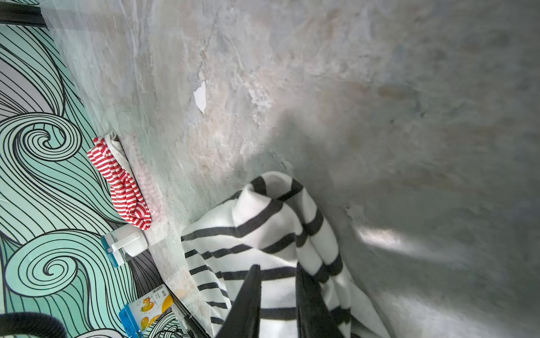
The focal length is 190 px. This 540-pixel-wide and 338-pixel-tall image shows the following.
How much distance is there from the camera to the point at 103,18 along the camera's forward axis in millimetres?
204

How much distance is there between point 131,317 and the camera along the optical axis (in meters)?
0.527

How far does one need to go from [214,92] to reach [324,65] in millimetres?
74

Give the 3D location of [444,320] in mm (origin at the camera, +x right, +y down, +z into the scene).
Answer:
(67, 55, 71)

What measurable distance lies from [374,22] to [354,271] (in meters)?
0.096

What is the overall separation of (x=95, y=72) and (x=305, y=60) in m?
0.384

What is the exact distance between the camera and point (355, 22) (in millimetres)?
59

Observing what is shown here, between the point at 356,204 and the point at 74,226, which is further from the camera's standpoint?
the point at 74,226

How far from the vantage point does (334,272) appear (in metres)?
0.085

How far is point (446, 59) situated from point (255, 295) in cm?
9.6

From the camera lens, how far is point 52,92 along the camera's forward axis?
49.9 centimetres

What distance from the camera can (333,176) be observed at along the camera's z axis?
83mm

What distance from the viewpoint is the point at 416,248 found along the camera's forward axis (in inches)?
2.71

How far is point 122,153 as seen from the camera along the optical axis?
35.7 cm

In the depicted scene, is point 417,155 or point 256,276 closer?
point 417,155

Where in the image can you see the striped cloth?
[263,228]

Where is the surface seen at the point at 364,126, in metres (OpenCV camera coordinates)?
(0.034, -0.014, 0.067)

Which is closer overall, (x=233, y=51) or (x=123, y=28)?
(x=233, y=51)
